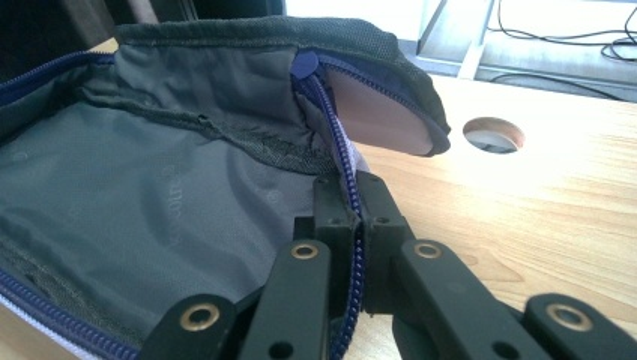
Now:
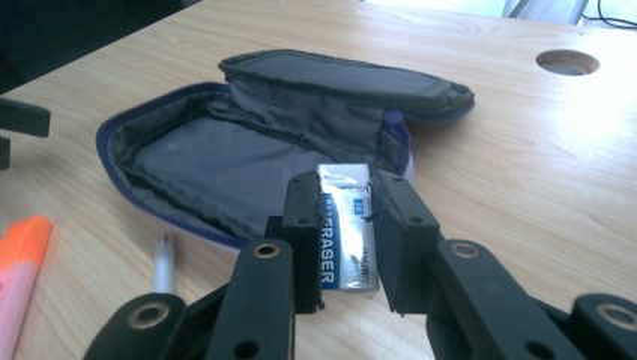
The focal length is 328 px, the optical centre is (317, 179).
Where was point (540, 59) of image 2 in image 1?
[466, 127]
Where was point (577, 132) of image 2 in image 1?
[520, 239]
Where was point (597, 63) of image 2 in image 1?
[523, 135]
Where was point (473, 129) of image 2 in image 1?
hidden
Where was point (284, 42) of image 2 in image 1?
hidden
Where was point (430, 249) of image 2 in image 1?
on the gripper
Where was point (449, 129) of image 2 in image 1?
hidden
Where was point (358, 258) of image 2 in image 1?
out of view
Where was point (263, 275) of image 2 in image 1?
on the gripper
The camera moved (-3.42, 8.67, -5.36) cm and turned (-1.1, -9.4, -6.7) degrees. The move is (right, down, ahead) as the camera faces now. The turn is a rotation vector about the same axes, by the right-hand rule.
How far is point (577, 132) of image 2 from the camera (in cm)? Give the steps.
Same point in image 1: (520, 239)
Lens distortion: small
Without the rotation = (520, 239) rotated by (1.1, 9.4, 6.7) degrees = (593, 269)
Parallax in y = 269 - 132 = 137 px
Pixels from centre = 269 - 179 = 90 px
Depth = (focal length * move down - pixels from centre * move ahead) / parallax = (328 * 8.67 - 90 * (-5.36)) / 137 = (2843.76 - (-482.4)) / 137 = 3326.16 / 137 = 24.3 cm
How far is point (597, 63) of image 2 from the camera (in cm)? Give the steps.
Same point in image 1: (523, 135)
Lens distortion: small
Without the rotation = (523, 135) rotated by (1.1, 9.4, 6.7) degrees = (613, 153)
Parallax in y = 153 - 63 = 90 px
Pixels from centre = 153 - 179 = -26 px
Depth = (focal length * move down - pixels from centre * move ahead) / parallax = (328 * 8.67 - (-26) * (-5.36)) / 90 = (2843.76 - 139.36) / 90 = 2704.4 / 90 = 30.0 cm
